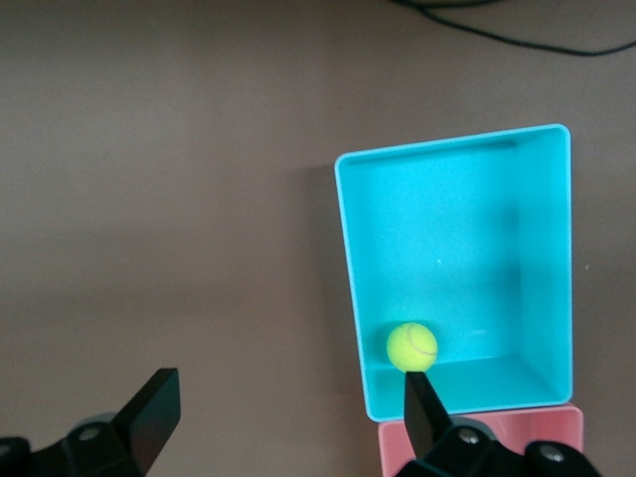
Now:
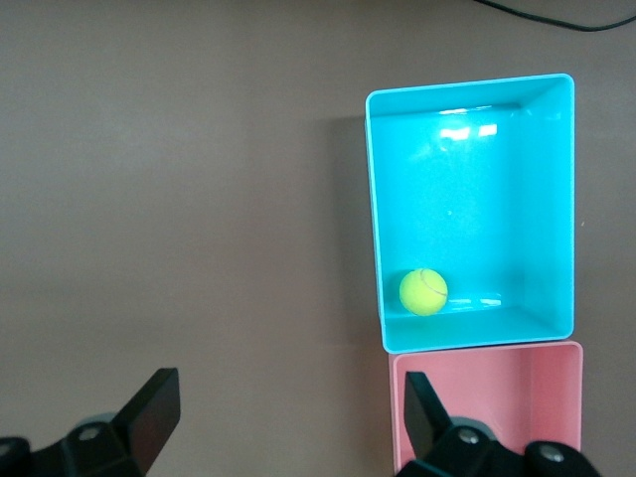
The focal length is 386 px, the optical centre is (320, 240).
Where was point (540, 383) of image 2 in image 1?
[539, 432]
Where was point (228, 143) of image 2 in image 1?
[198, 198]
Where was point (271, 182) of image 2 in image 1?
[247, 237]
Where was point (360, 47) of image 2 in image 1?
[333, 88]
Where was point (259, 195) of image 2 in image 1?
[235, 250]
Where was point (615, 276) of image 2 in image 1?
[622, 321]
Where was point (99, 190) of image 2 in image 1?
[71, 251]
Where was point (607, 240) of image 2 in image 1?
[613, 284]
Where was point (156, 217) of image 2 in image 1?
[131, 276]
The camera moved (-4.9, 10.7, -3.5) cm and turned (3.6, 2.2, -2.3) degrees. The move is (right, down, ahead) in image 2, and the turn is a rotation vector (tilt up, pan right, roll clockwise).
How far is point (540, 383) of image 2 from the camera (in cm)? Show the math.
Same point in image 1: (539, 432)
Lens distortion: small
Corrected for the turn = (539, 432) rotated by (-3.6, -2.2, 2.3) degrees = (519, 467)
Disparity in y = 467 − 383 = 84 px
Pixels from centre = 467 − 240 = 227 px
Depth = (focal length × move down − pixels from centre × move ahead) / disparity = (386 × 10.7 − 227 × (-3.5)) / 84 = (4130.2 − (-794.5)) / 84 = 4924.7 / 84 = 58.6 cm
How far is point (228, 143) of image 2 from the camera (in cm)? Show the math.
Same point in image 1: (198, 198)
Lens distortion: small
Corrected for the turn = (198, 198) rotated by (-3.6, -2.2, 2.3) degrees = (184, 217)
Disparity in y = 217 − 143 = 74 px
Pixels from centre = 217 − 240 = -23 px
Depth = (focal length × move down − pixels from centre × move ahead) / disparity = (386 × 10.7 − (-23) × (-3.5)) / 74 = (4130.2 − 80.5) / 74 = 4049.7 / 74 = 54.7 cm
